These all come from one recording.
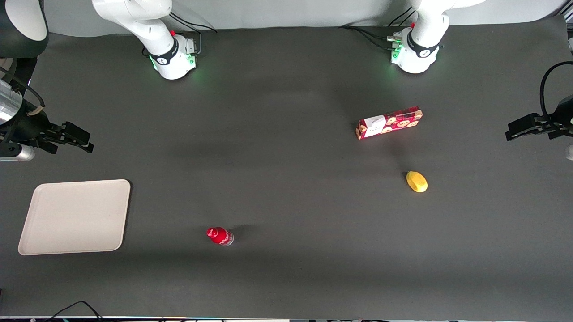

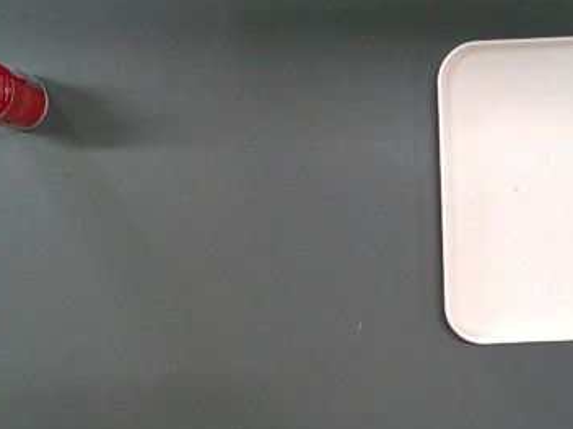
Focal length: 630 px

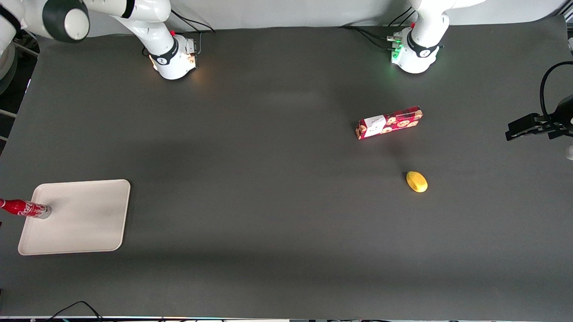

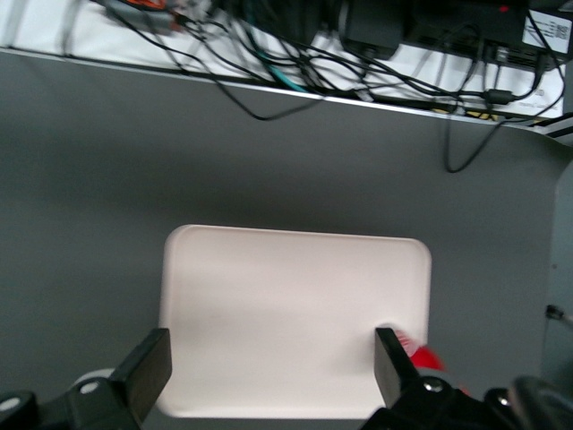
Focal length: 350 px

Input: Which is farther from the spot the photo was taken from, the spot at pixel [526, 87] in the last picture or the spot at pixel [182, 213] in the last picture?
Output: The spot at pixel [526, 87] in the last picture, by depth.
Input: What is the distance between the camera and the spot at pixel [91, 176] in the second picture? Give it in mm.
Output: 572 mm from the camera.
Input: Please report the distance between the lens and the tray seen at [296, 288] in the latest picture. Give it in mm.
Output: Around 482 mm.
